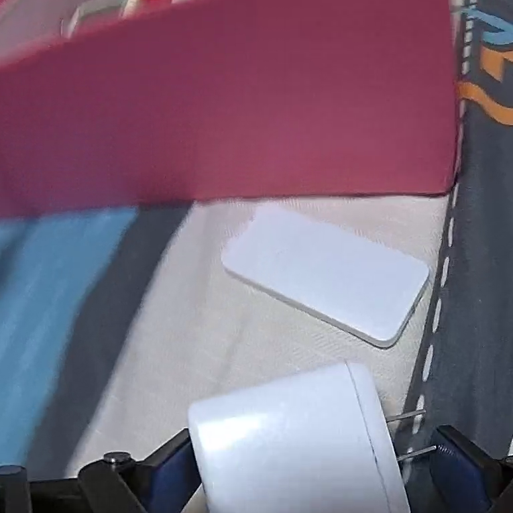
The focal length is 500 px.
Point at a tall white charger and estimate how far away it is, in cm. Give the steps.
Location: (296, 457)
Opposite edges: (205, 491), (391, 441)
Size in the image = sqrt((391 - 205)^2 + (491 - 441)^2) = 193 px
Real size ≈ 4.9 cm
Depth = focal length * real size / size in the image = 500 * 4.9 / 193 = 12.7 cm
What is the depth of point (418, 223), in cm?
20.8
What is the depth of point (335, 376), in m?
0.13
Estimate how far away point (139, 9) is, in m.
0.14
